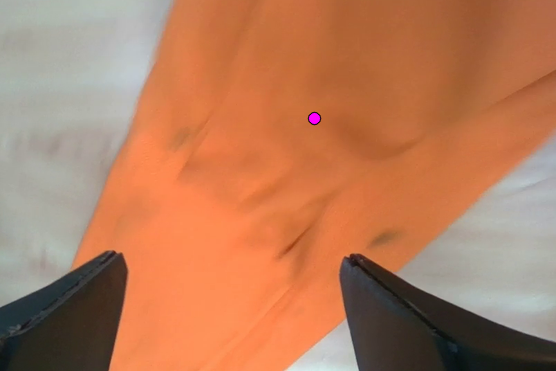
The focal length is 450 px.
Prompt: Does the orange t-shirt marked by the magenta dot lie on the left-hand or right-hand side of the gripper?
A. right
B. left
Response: A.

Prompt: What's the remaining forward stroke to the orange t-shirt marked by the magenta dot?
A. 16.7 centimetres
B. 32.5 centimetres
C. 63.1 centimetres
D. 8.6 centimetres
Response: D.

